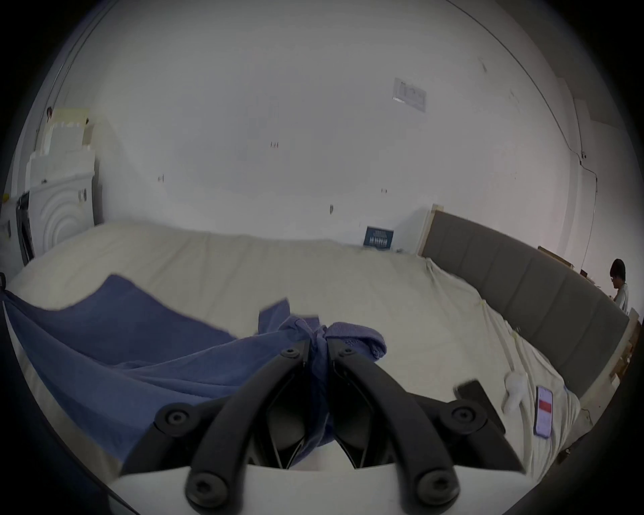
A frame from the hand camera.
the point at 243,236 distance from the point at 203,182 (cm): 37.4
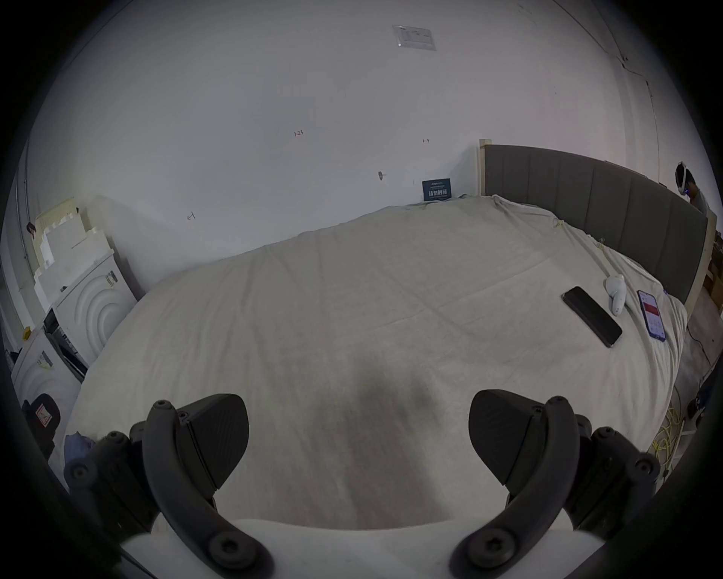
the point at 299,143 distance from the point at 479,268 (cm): 89.9
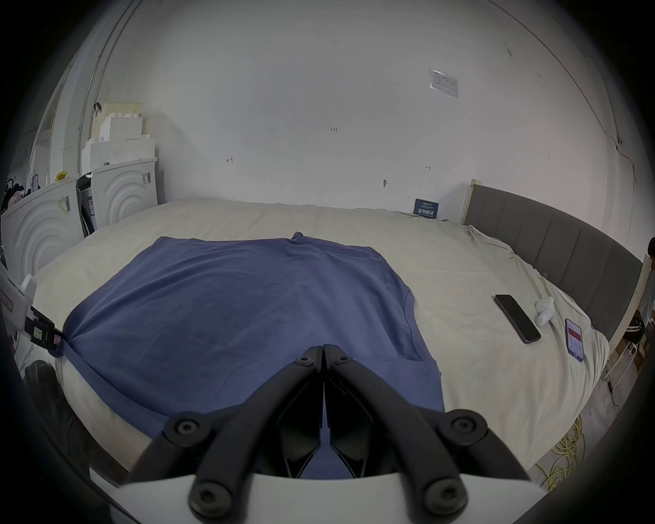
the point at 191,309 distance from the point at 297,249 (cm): 26.9
